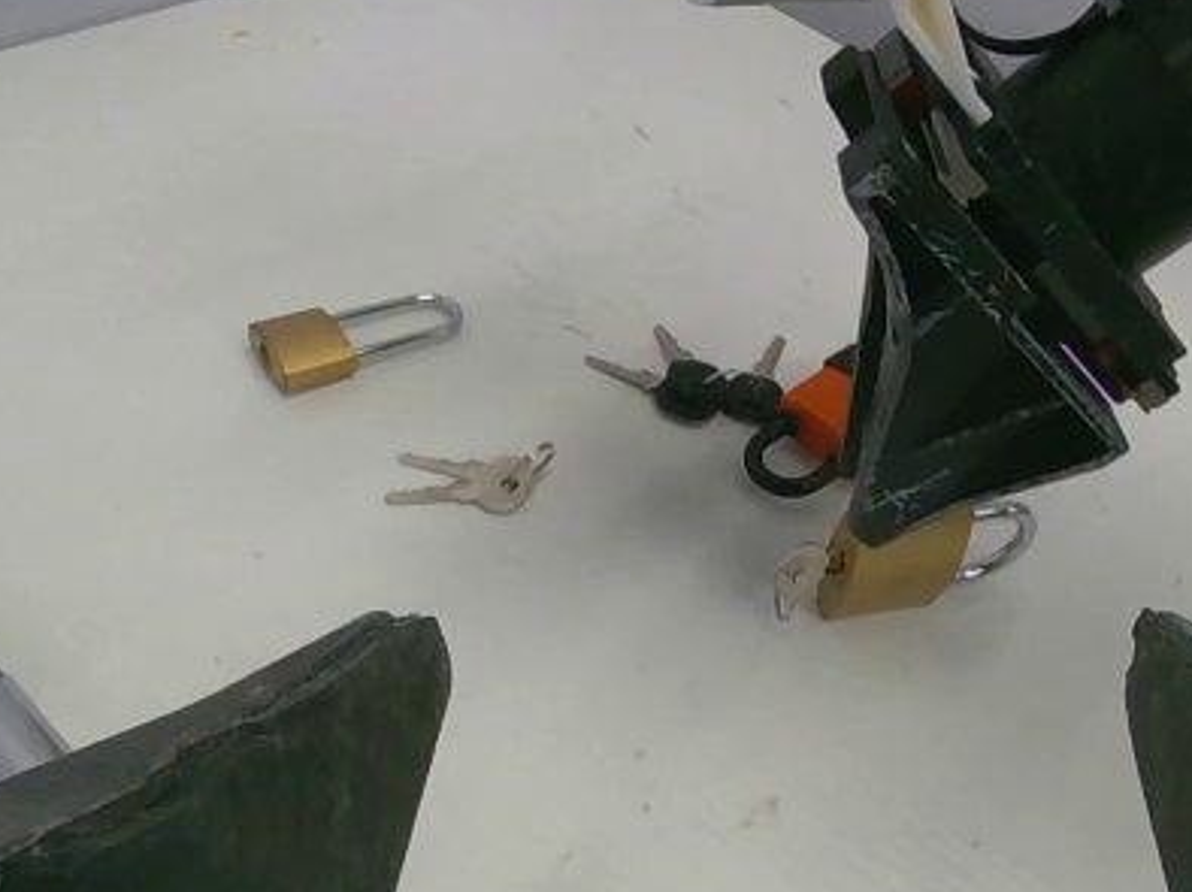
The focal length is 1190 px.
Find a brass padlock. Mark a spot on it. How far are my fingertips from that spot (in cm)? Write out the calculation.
Where the fingertips would meet: pixel (776, 642), depth ~ 14.9 cm
Brass padlock: pixel (307, 349), depth ~ 40.3 cm
Forward = object depth - fingertip depth = 40.3 - 14.9 = 25.4 cm
Right of the fingertips ~ -16.0 cm
Down from the fingertips ~ -6.9 cm
Straight-line distance = sqrt(forward**2 + right**2 + down**2) = sqrt(25.4**2 + (-16.0)**2 + (-6.9)**2) = 30.8 cm
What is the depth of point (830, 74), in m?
0.291
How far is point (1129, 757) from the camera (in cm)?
37.1
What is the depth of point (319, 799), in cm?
11.3
